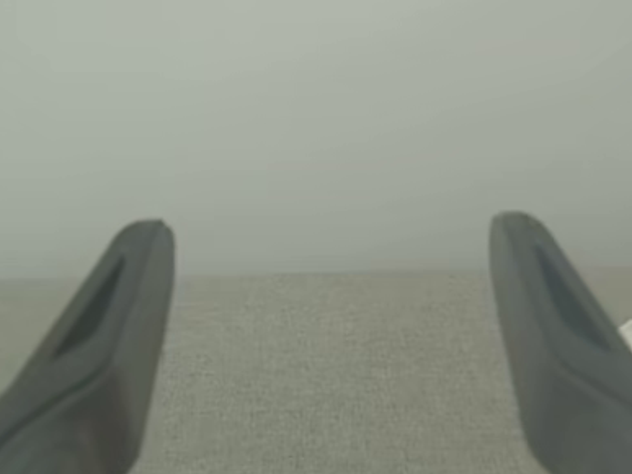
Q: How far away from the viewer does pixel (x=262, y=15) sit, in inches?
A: 23.5 in
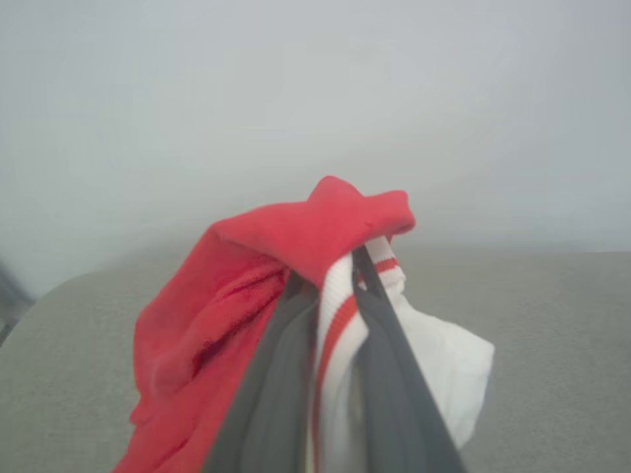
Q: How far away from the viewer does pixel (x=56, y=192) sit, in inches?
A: 22.2 in
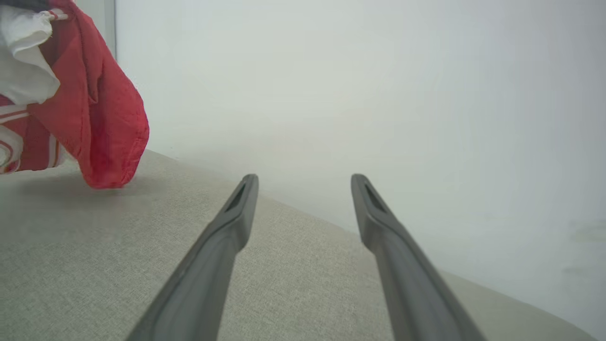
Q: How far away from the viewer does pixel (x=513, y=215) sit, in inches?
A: 18.5 in
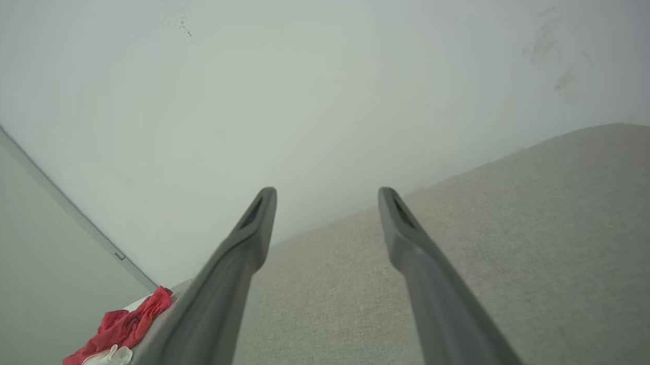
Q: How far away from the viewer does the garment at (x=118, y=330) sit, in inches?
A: 19.6 in
